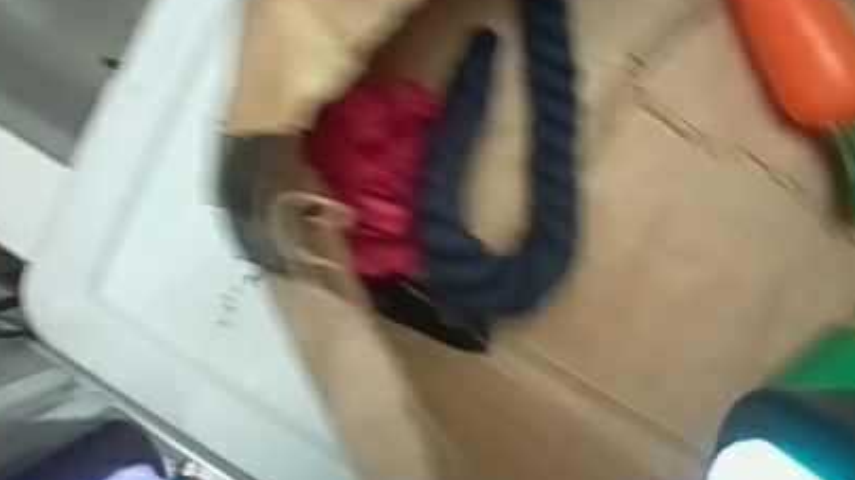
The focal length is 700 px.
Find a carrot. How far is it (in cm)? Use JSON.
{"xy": [807, 47], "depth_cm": 20.6}
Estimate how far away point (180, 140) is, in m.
0.262
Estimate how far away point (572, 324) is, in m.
0.237
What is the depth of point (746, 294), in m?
0.228
